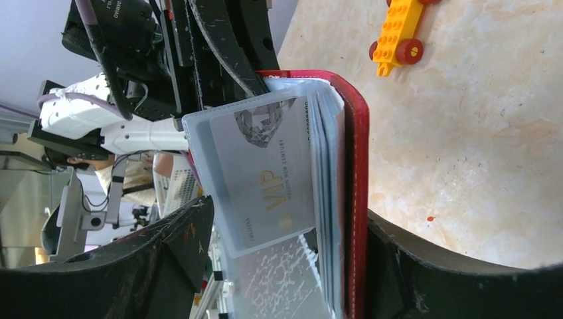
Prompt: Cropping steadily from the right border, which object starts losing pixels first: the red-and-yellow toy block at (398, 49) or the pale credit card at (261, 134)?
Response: the red-and-yellow toy block

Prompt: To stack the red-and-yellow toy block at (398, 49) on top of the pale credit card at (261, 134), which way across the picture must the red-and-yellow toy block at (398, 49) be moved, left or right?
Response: left

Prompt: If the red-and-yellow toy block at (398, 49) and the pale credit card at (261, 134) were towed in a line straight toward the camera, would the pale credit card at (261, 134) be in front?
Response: yes

